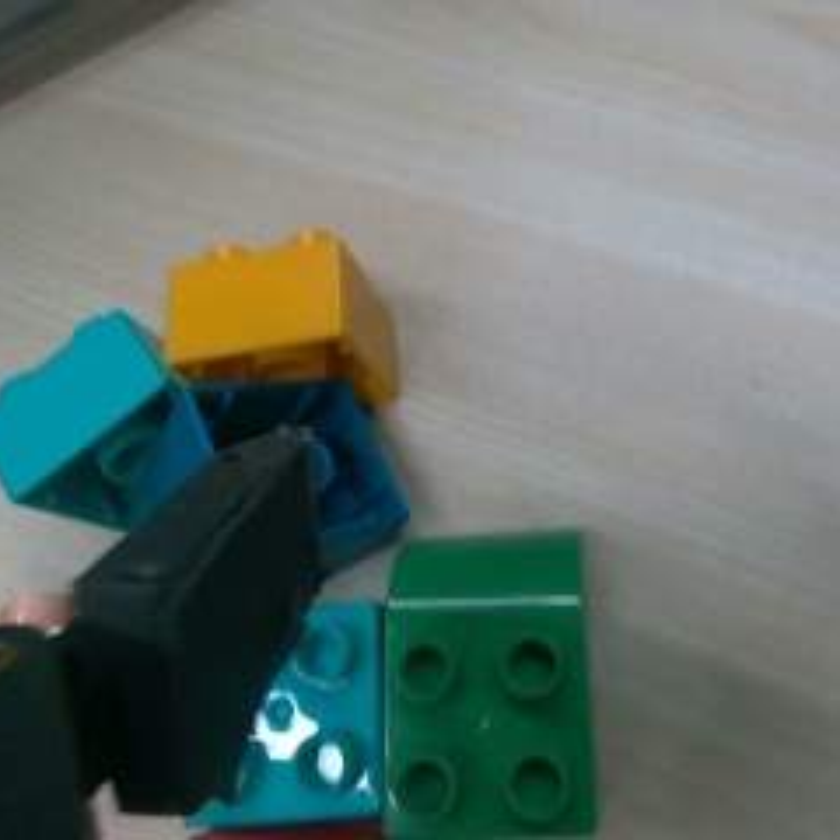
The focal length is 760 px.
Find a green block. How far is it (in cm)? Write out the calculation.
Position in the image: (491, 775)
Endpoints: (386, 684), (586, 684)
Size in pixels = 586 - 386 = 200 px
Real size ~ 3.0 cm
Depth = focal length * real size / size in pixels = 760 * 3.0 / 200 = 11.4 cm
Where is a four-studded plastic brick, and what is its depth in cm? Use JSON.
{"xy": [309, 761], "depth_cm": 11.6}
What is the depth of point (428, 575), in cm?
12.4
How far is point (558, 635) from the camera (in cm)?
11.7
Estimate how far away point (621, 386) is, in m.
0.149
